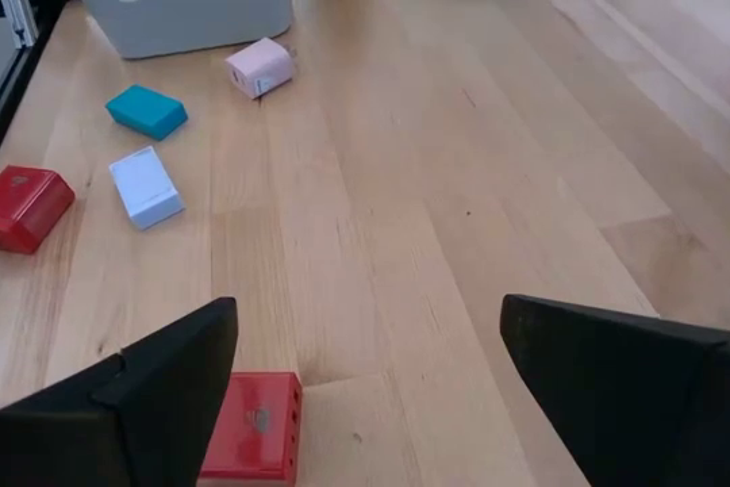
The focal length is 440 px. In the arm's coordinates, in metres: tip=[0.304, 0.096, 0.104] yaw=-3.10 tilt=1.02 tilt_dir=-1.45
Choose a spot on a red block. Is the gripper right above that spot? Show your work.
Red block: pixel (252, 425)
Spot straight below the gripper: (390, 440)
Offset right in the picture ~ -0.059 m
Offset up in the picture ~ 0.001 m
Picture right, in the arm's axes = (cos(yaw), sin(yaw)) = (cos(-3.10), sin(-3.10)) = (-0.999, -0.042)
Picture up, in the arm's axes = (-sin(yaw), cos(yaw)) = (0.042, -0.999)
Move = offset right * picture right + offset up * picture up = -0.059 * (-0.999, -0.042) + 0.001 * (0.042, -0.999) = (0.059, 0.001) m
New position = tip + move = (0.304, 0.096) + (0.059, 0.001) = (0.363, 0.097) m
Length of the move = sqrt(0.059**2 + 0.001**2) = 0.059 m
Lined up (within 0.02 m)? 0.059 >= 0.02, so no
